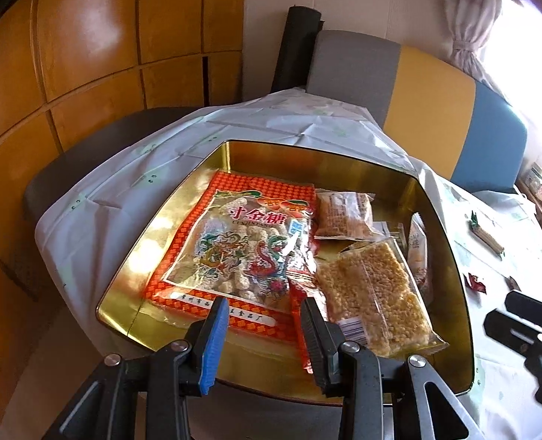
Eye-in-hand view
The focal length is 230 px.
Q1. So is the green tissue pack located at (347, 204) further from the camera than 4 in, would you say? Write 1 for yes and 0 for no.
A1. no green tissue pack visible

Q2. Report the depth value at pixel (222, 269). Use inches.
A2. 7.4 in

